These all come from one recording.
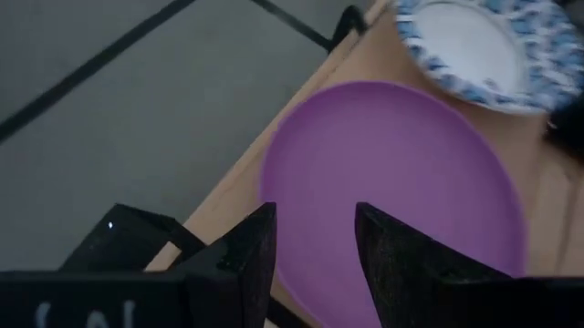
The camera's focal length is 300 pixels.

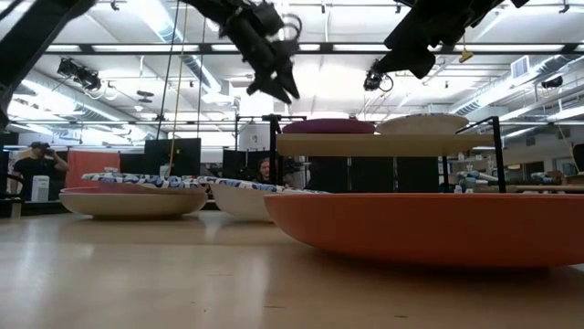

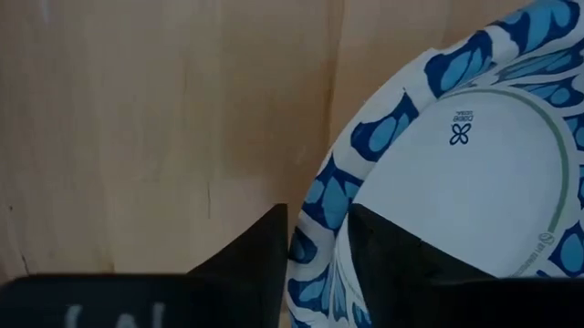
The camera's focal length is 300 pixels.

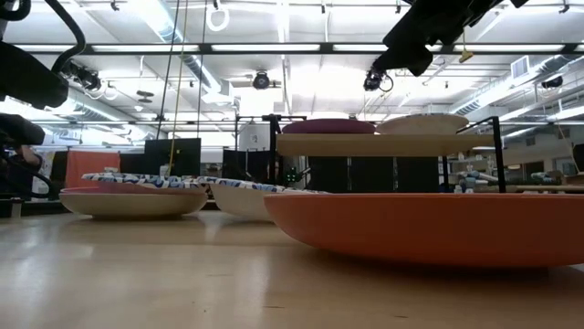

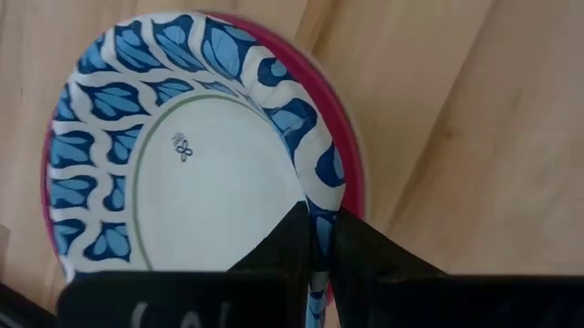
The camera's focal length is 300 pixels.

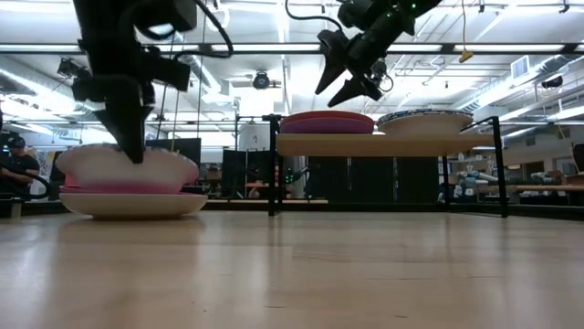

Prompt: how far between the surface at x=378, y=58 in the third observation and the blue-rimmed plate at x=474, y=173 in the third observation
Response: 3.1 in

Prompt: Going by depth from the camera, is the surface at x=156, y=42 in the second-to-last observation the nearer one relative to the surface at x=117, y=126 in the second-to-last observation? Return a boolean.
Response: true

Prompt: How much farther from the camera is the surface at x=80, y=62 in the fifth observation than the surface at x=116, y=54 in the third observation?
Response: 1.1 in

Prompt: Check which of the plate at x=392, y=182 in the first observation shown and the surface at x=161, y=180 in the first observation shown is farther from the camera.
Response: the surface at x=161, y=180 in the first observation shown

